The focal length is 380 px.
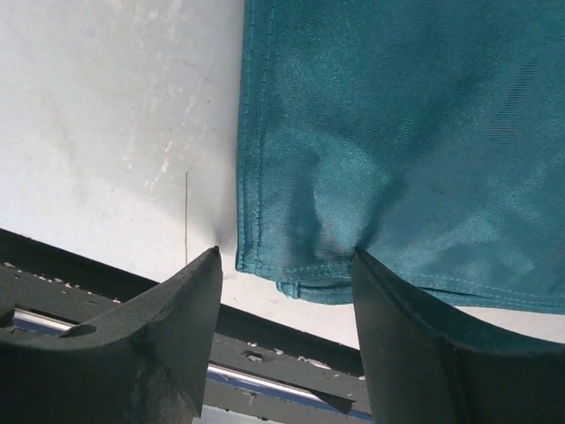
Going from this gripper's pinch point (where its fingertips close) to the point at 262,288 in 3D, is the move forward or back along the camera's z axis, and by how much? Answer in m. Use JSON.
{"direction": "forward", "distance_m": 0.026}

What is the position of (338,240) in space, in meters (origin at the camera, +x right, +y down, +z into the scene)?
(0.021, 0.011, 0.141)

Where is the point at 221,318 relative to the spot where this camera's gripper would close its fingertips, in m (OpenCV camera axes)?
(-0.034, 0.040, 0.055)

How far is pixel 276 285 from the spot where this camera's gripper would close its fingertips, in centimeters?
1.7

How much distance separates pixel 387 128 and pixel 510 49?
3.3 centimetres

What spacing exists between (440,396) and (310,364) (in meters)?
0.181

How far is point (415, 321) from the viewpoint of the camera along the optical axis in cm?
8.0

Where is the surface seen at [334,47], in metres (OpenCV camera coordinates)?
(0.012, -0.039, 0.089)

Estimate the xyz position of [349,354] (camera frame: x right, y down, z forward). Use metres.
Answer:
(0.041, 0.086, 0.229)

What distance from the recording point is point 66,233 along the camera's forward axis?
0.508ft

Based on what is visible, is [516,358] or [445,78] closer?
[516,358]

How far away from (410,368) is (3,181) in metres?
0.144

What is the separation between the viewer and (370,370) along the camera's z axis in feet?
0.372

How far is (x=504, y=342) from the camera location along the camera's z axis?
6.4 cm

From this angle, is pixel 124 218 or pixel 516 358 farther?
pixel 124 218

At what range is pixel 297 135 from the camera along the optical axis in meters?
0.109

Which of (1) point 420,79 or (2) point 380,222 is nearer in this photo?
(1) point 420,79

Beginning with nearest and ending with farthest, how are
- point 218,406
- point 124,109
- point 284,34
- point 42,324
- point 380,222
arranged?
point 284,34, point 124,109, point 380,222, point 42,324, point 218,406

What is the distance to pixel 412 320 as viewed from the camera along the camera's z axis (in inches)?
3.17

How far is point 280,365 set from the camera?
23.8cm

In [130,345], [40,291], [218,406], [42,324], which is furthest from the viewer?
[218,406]

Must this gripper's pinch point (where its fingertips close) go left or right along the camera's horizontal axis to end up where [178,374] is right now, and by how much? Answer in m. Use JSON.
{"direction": "left", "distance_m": 0.026}

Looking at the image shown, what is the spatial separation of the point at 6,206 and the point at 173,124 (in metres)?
0.083

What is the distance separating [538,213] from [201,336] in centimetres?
11.5

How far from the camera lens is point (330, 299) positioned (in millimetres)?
166

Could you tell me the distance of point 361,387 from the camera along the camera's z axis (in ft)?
0.843

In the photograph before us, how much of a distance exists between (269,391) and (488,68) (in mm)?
252
